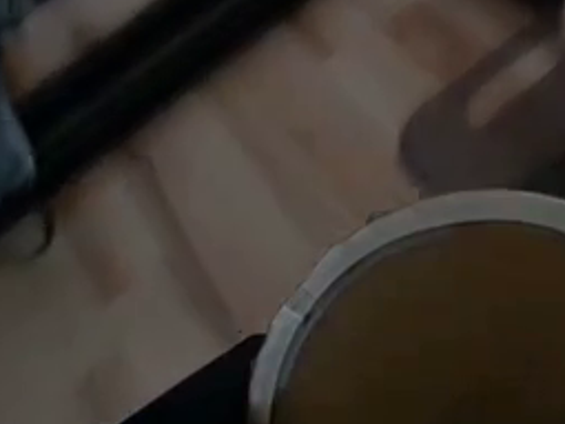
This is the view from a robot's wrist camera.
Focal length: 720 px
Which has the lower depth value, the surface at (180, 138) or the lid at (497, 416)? the lid at (497, 416)
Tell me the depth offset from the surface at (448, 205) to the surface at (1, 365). 0.352 metres
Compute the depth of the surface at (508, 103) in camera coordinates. 0.372 metres
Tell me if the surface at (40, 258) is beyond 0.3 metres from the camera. yes
